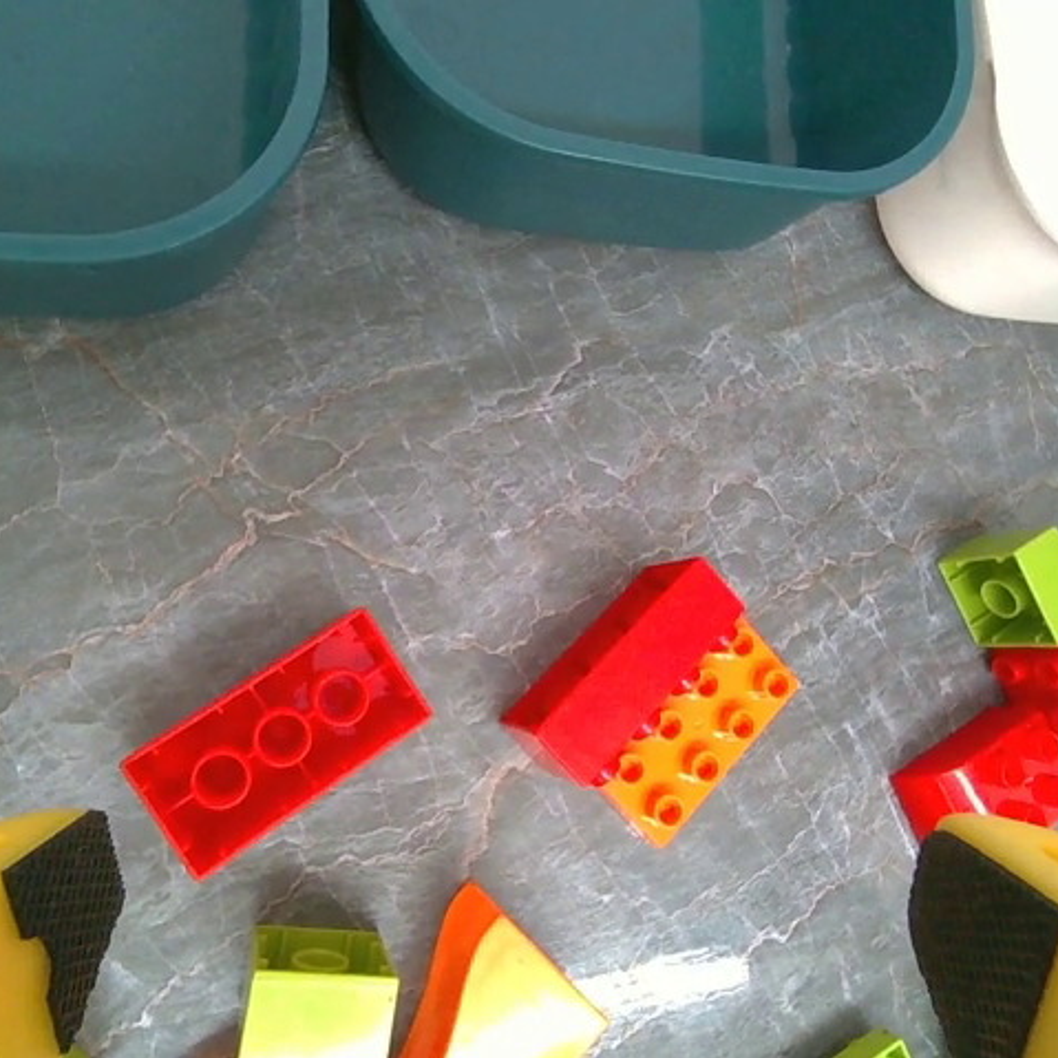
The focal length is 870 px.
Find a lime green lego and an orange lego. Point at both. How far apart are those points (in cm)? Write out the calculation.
Lime green lego: pixel (1023, 595), depth: about 26.2 cm
Orange lego: pixel (738, 690), depth: about 24.6 cm
Gap in the image plane: about 9.5 cm
Depth gap = 26.2 - 24.6 = 1.6 cm
Total distance = sqrt(gap in the image plane^2 + depth gap^2) = sqrt(9.5^2 + 1.6^2) = 9.6 cm
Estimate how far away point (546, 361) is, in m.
0.253
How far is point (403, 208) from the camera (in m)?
0.246
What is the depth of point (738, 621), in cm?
24.8
